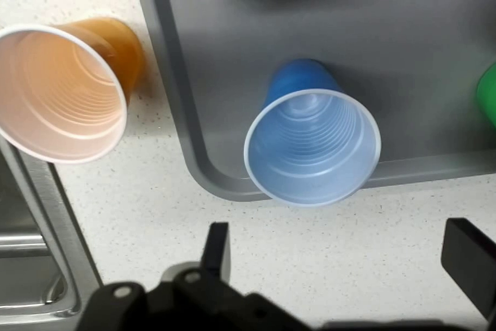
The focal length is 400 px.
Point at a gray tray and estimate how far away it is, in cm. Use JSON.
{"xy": [407, 50], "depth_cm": 34.8}
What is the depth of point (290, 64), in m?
0.343
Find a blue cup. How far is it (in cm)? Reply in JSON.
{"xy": [312, 146], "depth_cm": 34.4}
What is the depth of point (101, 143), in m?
0.283
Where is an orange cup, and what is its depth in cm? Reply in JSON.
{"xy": [56, 72], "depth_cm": 31.7}
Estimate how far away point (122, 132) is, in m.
0.263
